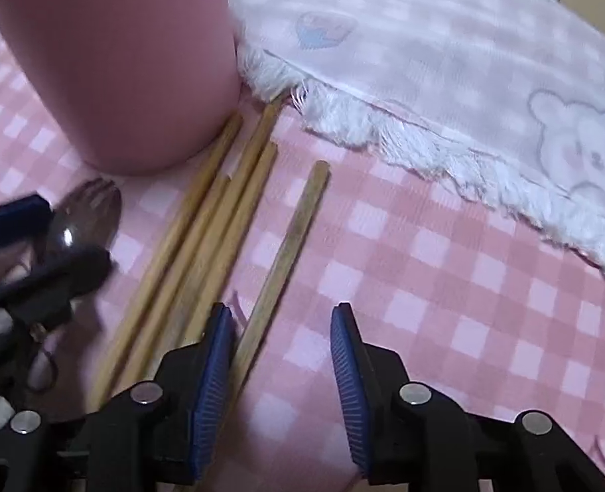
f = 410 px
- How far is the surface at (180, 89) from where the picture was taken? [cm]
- About 12.2 cm.
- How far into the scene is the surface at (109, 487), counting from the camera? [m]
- About 0.054 m.
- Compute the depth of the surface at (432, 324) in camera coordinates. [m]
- About 0.129 m.
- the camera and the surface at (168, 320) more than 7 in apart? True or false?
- False.
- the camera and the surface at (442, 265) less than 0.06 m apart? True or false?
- False.
